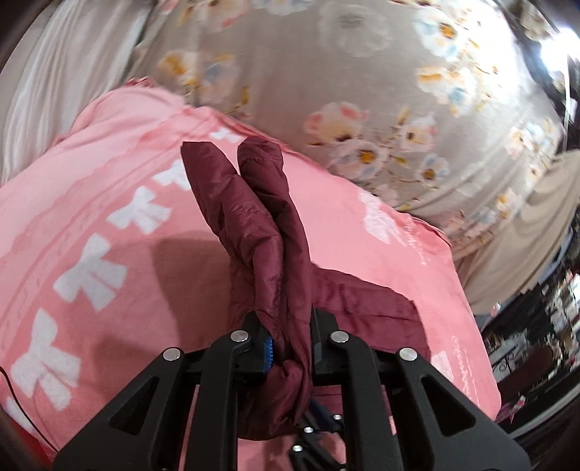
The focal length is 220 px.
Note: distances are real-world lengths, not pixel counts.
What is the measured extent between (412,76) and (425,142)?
272mm

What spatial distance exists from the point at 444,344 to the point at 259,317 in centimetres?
60.2

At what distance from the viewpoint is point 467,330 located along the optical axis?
1.765 feet

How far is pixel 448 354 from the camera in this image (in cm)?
40.9

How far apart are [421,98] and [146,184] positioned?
2.700 ft

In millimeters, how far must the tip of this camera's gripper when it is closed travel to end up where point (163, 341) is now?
185

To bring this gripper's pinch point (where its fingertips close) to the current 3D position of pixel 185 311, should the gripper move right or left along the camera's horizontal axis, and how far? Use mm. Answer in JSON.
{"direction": "left", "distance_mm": 132}

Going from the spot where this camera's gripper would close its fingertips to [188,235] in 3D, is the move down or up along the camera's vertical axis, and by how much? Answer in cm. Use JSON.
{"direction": "up", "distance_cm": 3.4}

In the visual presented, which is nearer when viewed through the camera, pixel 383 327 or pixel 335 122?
pixel 383 327

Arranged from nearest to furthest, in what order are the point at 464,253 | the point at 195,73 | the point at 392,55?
the point at 392,55 → the point at 195,73 → the point at 464,253

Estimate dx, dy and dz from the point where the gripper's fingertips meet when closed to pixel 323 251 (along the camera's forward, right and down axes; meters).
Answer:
(0.359, 0.074, 0.002)

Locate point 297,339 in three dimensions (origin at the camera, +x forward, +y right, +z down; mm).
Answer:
(84, 3, 42)

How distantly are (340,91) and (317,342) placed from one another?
0.691m

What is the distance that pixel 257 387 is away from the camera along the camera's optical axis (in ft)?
0.224

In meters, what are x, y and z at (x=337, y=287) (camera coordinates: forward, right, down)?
(0.357, 0.079, 0.087)

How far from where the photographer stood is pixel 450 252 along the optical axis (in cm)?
86.9

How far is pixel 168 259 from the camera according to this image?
11.40 inches

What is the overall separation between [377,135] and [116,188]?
760 millimetres

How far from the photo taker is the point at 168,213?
350mm

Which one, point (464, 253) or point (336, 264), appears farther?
point (464, 253)

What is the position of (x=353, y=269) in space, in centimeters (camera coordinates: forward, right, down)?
(48.9, 14.5, 7.9)

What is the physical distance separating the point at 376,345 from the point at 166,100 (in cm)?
81.7

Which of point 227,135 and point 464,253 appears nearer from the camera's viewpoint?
point 227,135

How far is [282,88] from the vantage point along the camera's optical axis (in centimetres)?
57.6

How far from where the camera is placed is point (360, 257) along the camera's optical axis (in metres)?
0.542

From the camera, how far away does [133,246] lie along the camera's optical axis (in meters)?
0.269

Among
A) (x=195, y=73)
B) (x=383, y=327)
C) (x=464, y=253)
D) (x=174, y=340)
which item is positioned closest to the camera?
(x=174, y=340)
